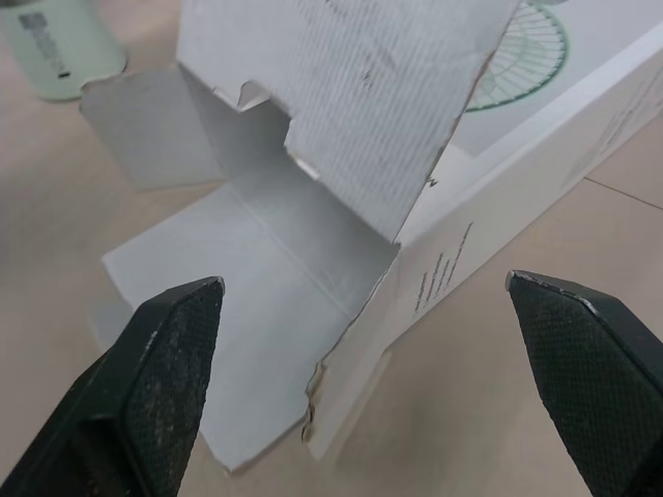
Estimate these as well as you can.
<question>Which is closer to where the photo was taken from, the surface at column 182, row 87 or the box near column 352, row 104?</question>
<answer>box near column 352, row 104</answer>
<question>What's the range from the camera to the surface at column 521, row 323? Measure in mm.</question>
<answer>95</answer>
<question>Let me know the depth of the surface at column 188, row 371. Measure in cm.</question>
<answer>7.7</answer>
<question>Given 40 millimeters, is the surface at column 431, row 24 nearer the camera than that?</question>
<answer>no</answer>
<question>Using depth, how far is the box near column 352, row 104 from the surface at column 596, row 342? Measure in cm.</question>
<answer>8.7</answer>
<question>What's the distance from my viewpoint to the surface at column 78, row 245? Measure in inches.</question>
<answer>9.5</answer>
